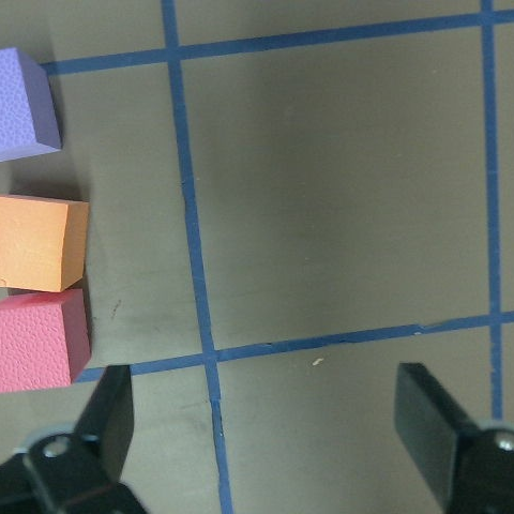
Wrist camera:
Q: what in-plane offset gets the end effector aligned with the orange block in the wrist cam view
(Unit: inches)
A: 5.8 inches to the left and 0.5 inches up
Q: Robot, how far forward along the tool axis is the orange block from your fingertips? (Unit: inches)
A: 7.1 inches
